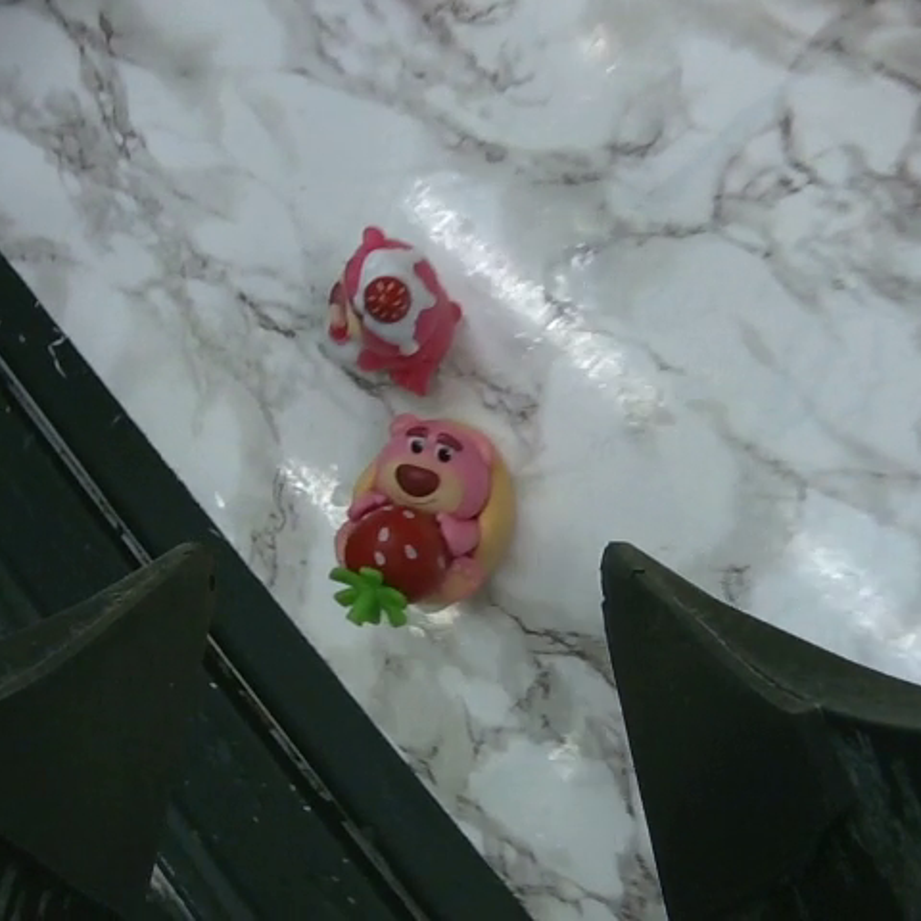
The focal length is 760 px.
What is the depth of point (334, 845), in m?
0.266
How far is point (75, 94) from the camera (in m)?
0.326
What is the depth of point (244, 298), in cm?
29.5
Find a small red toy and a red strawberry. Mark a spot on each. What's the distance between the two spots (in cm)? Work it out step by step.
Small red toy: at (394, 317), depth ≈ 21.3 cm
Red strawberry: at (394, 547), depth ≈ 21.3 cm
Gap across the image ≈ 6.5 cm
Depth gap = 21.3 − 21.3 = 0.0 cm
Total distance = √(gap across the image² + depth gap²) = √(6.5² + 0.0²) = 6.5 cm
